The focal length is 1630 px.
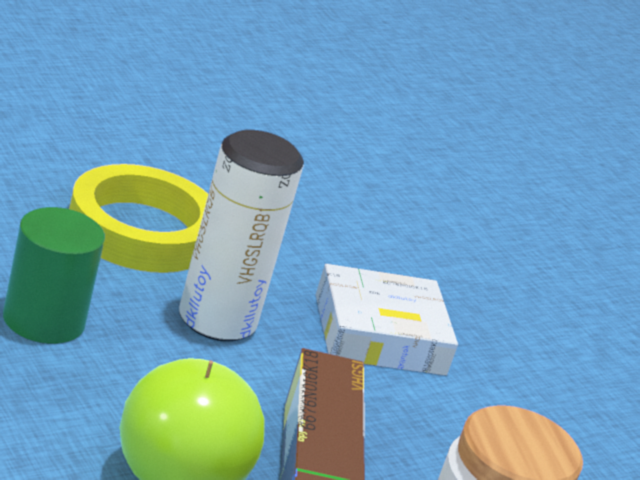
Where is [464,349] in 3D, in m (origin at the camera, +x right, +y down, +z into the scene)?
(0.100, 0.076, 1.135)

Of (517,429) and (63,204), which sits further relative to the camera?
(63,204)

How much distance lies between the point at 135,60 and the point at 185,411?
57.8 cm

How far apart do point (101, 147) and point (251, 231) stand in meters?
0.268

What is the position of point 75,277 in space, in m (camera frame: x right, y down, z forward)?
(-0.149, 0.023, 0.994)

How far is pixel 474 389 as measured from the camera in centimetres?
109.5

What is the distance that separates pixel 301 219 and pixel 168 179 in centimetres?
11.2

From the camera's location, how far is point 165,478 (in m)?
0.886

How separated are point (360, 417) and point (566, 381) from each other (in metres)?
0.228

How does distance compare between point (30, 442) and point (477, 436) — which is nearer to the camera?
point (477, 436)

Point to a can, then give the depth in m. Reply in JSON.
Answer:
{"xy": [240, 234], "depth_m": 1.021}

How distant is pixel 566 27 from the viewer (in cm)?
173.7

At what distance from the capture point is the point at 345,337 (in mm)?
1073

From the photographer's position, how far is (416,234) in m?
1.259

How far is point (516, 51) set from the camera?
164.1 centimetres

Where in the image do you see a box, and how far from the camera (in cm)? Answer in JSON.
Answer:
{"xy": [385, 319], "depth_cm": 108.9}

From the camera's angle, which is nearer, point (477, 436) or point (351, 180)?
point (477, 436)

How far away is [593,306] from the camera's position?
1234 millimetres

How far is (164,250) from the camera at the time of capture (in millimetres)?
1109
